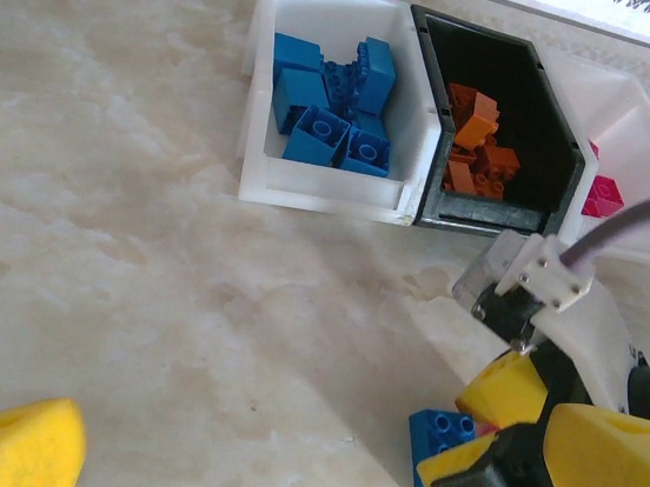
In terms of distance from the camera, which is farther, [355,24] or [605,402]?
[355,24]

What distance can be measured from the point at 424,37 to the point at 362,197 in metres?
0.14

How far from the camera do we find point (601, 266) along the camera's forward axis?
1.353ft

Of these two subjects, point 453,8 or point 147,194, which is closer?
point 147,194

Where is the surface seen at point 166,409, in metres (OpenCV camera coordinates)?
(-0.082, 0.086, 0.233)

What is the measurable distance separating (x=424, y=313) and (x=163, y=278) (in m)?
0.17

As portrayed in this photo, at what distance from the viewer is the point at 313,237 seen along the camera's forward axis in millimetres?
323

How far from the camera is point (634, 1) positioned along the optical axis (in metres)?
0.67

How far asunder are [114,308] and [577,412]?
0.23 meters

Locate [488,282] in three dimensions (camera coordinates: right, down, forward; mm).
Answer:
(64, 16, 183)

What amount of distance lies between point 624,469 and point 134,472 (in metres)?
0.21

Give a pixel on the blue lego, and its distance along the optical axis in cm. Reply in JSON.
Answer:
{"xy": [438, 432], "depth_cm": 25.5}

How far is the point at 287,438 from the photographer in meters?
0.25

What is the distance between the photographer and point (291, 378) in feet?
0.87

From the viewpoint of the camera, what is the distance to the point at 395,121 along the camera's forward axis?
13.51 inches

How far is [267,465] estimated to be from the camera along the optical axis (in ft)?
0.77

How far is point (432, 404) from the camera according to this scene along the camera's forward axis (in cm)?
28.7

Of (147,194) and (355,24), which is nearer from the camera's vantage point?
(147,194)
